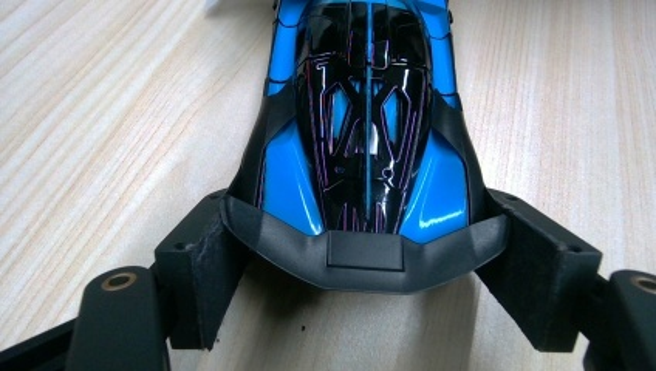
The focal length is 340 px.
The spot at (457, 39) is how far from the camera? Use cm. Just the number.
15.1

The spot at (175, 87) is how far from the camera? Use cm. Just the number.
13.6

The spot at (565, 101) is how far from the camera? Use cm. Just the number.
13.8

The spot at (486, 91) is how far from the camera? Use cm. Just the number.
13.9

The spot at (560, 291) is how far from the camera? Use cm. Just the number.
6.4

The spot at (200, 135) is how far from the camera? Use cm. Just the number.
12.6

